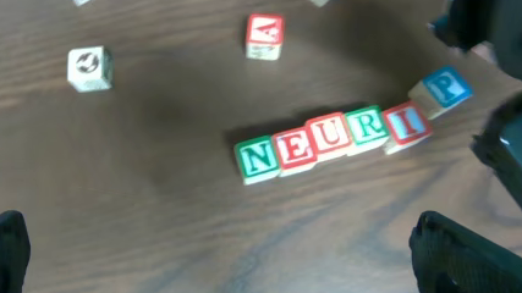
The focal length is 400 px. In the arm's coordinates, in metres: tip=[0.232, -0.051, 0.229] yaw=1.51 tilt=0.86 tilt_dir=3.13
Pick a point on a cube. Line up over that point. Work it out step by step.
Cube: pixel (88, 68)
Going straight down, the gripper lands at: (230, 256)
Error right in the picture: about -0.123 m
Error up in the picture: about 0.151 m
Picture right, in the arm's axes = (cos(yaw), sin(yaw)) = (cos(1.51), sin(1.51)) = (0.061, 0.998)
Picture up, in the arm's axes = (-sin(yaw), cos(yaw)) = (-0.998, 0.061)
Move = error right * picture right + error up * picture up = -0.123 * (0.061, 0.998) + 0.151 * (-0.998, 0.061) = (-0.158, -0.114) m
Goal = tip + move = (0.232, -0.051) + (-0.158, -0.114) = (0.074, -0.165) m
Distance to move = sqrt((-0.158)^2 + (-0.114)^2) = 0.195 m
Lined up before the move (within 0.02 m)? 0.195 >= 0.02, so no
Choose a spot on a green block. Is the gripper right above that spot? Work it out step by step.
Green block: pixel (254, 153)
Going straight down, the gripper lands at: (230, 256)
Error right in the picture: about 0.019 m
Error up in the picture: about 0.075 m
Picture right, in the arm's axes = (cos(yaw), sin(yaw)) = (cos(1.51), sin(1.51)) = (0.061, 0.998)
Picture up, in the arm's axes = (-sin(yaw), cos(yaw)) = (-0.998, 0.061)
Move = error right * picture right + error up * picture up = 0.019 * (0.061, 0.998) + 0.075 * (-0.998, 0.061) = (-0.074, 0.024) m
Goal = tip + move = (0.232, -0.051) + (-0.074, 0.024) = (0.158, -0.027) m
Distance to move = sqrt((-0.074)^2 + 0.024^2) = 0.078 m
Lined up (within 0.02 m)? 0.078 >= 0.02, so no
